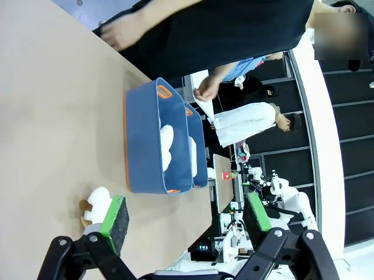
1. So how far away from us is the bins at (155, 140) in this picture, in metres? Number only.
0.444
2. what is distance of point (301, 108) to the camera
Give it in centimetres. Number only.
407.9
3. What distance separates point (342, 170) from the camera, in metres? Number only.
3.704
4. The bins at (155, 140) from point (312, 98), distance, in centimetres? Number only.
452.2
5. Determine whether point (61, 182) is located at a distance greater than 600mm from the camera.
No
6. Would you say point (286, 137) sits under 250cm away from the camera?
No
